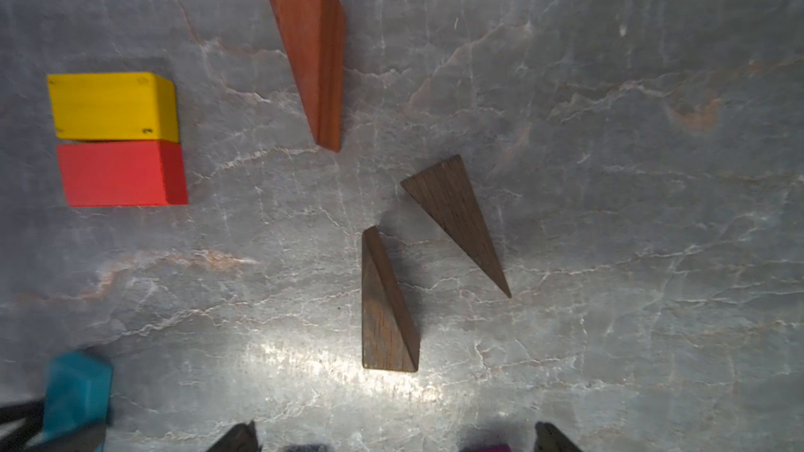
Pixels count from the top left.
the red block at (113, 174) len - 61 mm
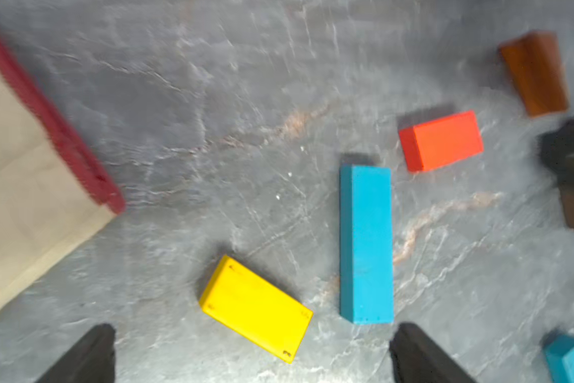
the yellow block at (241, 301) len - 62 mm
